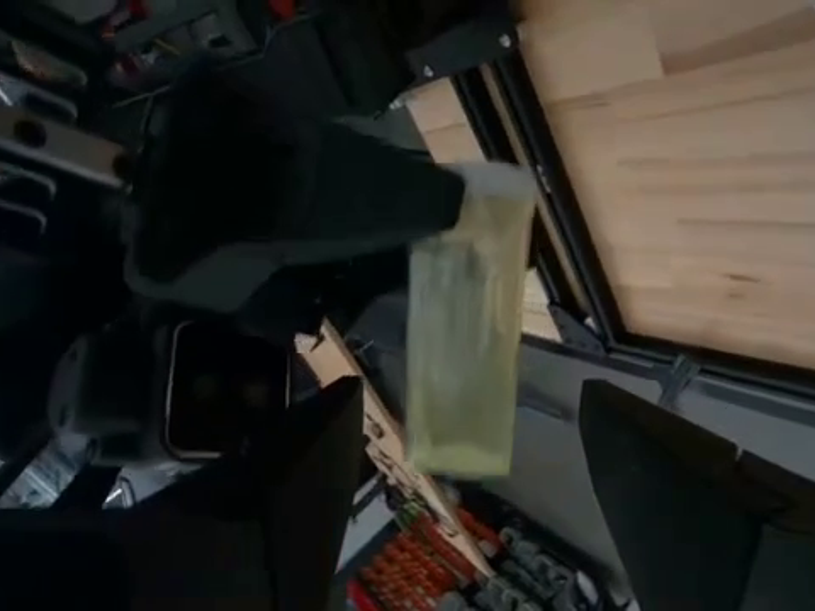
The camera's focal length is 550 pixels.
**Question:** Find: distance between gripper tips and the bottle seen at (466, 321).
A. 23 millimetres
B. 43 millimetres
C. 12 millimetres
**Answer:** A. 23 millimetres

